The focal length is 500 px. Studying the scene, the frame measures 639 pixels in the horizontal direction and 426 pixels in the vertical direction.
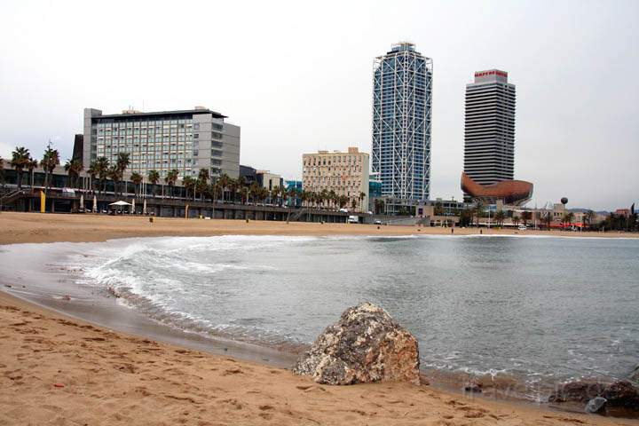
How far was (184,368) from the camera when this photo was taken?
725cm

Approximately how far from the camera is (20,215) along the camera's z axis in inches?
2233

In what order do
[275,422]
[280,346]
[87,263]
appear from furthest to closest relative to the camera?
[87,263] > [280,346] > [275,422]

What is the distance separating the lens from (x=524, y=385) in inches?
355

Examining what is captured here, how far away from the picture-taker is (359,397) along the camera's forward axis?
6.54 meters

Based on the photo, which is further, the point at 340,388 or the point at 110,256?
the point at 110,256

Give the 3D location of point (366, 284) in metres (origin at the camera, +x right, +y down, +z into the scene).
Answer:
(2.21, 3.32, 23.39)

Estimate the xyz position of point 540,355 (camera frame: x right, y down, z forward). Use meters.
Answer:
(4.99, 3.22, 11.39)

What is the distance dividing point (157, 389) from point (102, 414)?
1.05 m

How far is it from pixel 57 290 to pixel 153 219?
201 feet

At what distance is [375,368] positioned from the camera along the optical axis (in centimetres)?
754

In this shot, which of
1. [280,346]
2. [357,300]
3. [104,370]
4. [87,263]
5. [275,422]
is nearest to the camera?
[275,422]

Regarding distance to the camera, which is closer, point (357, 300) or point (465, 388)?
point (465, 388)

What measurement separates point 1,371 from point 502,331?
12.0 metres

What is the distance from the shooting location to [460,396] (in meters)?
7.90

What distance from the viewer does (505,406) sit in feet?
24.7

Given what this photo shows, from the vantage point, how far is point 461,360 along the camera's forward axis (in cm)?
1048

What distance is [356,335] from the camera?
7715 mm

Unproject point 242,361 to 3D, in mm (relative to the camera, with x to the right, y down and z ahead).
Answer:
(-1347, 2608, 8836)

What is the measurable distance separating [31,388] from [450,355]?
813 cm

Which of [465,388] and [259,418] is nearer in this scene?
[259,418]

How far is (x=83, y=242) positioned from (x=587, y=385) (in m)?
32.8

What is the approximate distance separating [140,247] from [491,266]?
2578cm
